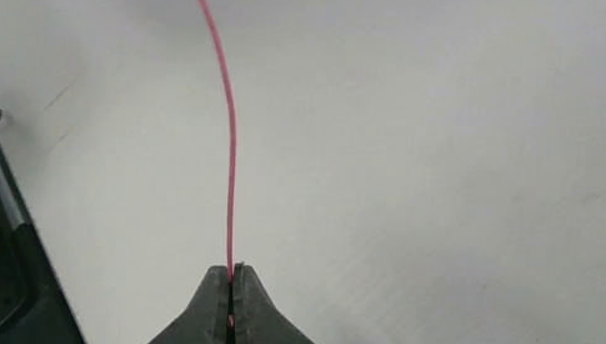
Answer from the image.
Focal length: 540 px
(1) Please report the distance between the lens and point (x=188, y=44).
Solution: 365 millimetres
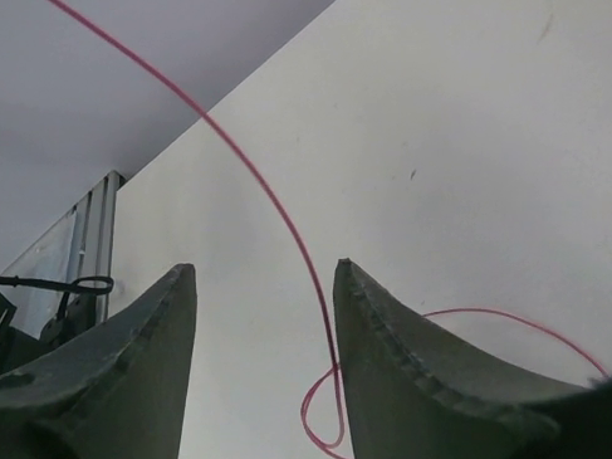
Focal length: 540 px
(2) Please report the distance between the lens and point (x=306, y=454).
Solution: 263 millimetres
